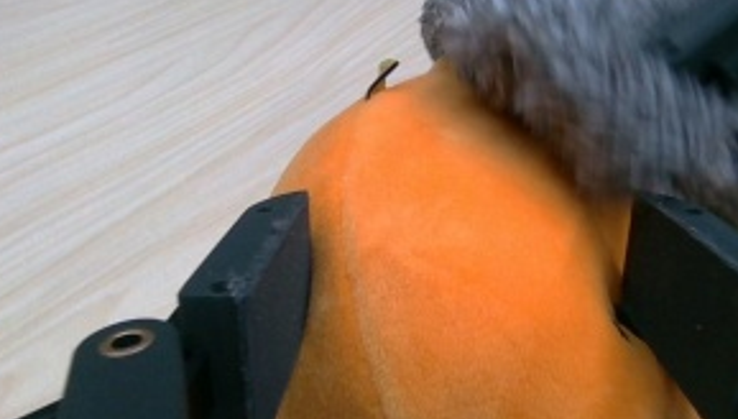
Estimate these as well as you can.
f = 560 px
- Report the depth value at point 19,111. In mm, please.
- From the lens, point 19,111 is about 292 mm away.
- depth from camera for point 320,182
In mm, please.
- The distance between the lens and point 320,182 is 100 mm.
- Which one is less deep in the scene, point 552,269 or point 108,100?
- Of point 552,269 and point 108,100, the one in front from the camera's view is point 552,269.
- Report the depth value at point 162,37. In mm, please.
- The photo places point 162,37 at a depth of 353 mm.
